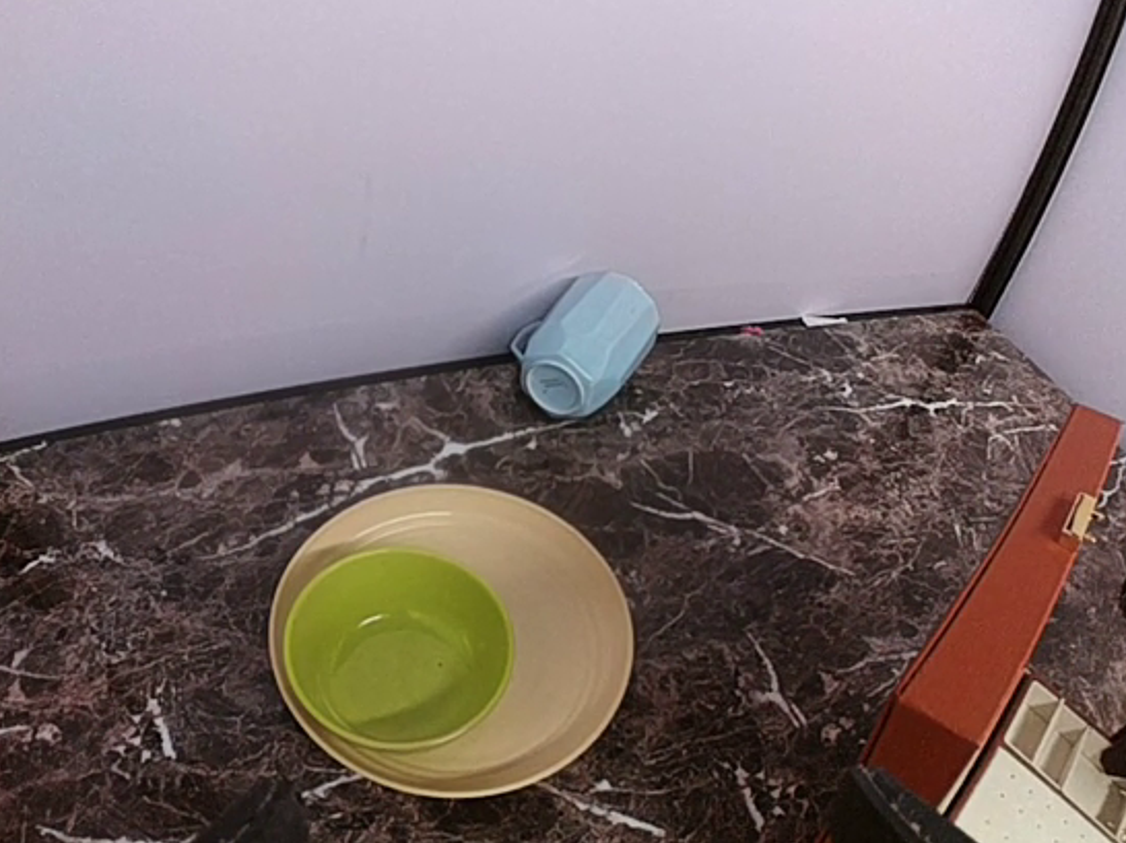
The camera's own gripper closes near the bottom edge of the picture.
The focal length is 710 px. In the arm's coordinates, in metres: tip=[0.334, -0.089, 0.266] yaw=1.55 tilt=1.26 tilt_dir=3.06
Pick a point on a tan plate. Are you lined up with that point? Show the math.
Tan plate: at (559, 588)
Spot straight below the gripper: below the picture
Error right in the picture ≈ 0.035 m
Error up in the picture ≈ 0.220 m
Picture right, in the arm's axes = (cos(yaw), sin(yaw)) = (cos(1.55), sin(1.55)) = (0.021, 1.000)
Picture up, in the arm's axes = (-sin(yaw), cos(yaw)) = (-1.000, 0.021)
Move = error right × picture right + error up × picture up = 0.035 × (0.021, 1.000) + 0.220 × (-1.000, 0.021) = (-0.219, 0.040) m
Goal = tip + move = (0.334, -0.089) + (-0.219, 0.040) = (0.115, -0.049) m
Distance to move = √((-0.219)² + 0.040²) = 0.223 m
Lined up (within 0.02 m)? 0.223 ≥ 0.02, so no
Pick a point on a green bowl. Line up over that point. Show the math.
Green bowl: at (399, 654)
Spot straight below the gripper: below the picture
Error right in the picture ≈ -0.052 m
Error up in the picture ≈ 0.162 m
Picture right, in the arm's axes = (cos(yaw), sin(yaw)) = (cos(1.55), sin(1.55)) = (0.021, 1.000)
Picture up, in the arm's axes = (-sin(yaw), cos(yaw)) = (-1.000, 0.021)
Move = error right × picture right + error up × picture up = -0.052 × (0.021, 1.000) + 0.162 × (-1.000, 0.021) = (-0.163, -0.049) m
Goal = tip + move = (0.334, -0.089) + (-0.163, -0.049) = (0.171, -0.138) m
Distance to move = √((-0.163)² + (-0.049)²) = 0.170 m
Lined up before moving (within 0.02 m)? 0.170 ≥ 0.02, so no
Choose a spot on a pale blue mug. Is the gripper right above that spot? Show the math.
Pale blue mug: at (582, 351)
Spot straight below the gripper: below the picture
Error right in the picture ≈ 0.044 m
Error up in the picture ≈ 0.382 m
Picture right, in the arm's axes = (cos(yaw), sin(yaw)) = (cos(1.55), sin(1.55)) = (0.021, 1.000)
Picture up, in the arm's axes = (-sin(yaw), cos(yaw)) = (-1.000, 0.021)
Move = error right × picture right + error up × picture up = 0.044 × (0.021, 1.000) + 0.382 × (-1.000, 0.021) = (-0.381, 0.052) m
Goal = tip + move = (0.334, -0.089) + (-0.381, 0.052) = (-0.047, -0.037) m
Distance to move = √((-0.381)² + 0.052²) = 0.385 m
Lined up (within 0.02 m)? 0.385 ≥ 0.02, so no
